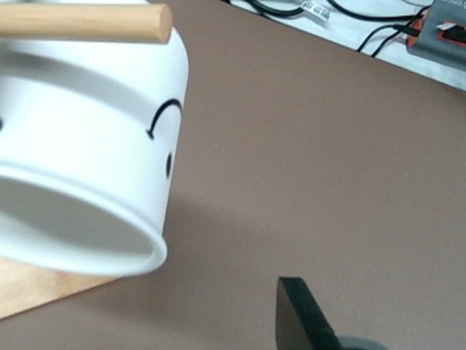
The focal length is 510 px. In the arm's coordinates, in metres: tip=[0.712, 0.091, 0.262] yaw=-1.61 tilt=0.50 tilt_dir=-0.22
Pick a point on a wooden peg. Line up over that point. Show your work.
Wooden peg: pixel (72, 22)
Spot straight below the gripper: (118, 319)
Offset right in the picture ≈ -0.015 m
Offset up in the picture ≈ 0.062 m
Picture right, in the arm's axes = (cos(yaw), sin(yaw)) = (cos(-1.61), sin(-1.61)) = (-0.039, -0.999)
Picture up, in the arm's axes = (-sin(yaw), cos(yaw)) = (0.999, -0.039)
Move = offset right × picture right + offset up × picture up = -0.015 × (-0.039, -0.999) + 0.062 × (0.999, -0.039) = (0.063, 0.013) m
Goal = tip + move = (0.712, 0.091) + (0.063, 0.013) = (0.775, 0.104) m
Distance to move = √(0.063² + 0.013²) = 0.064 m
Lined up before the move (within 0.02 m)? 0.064 ≥ 0.02, so no
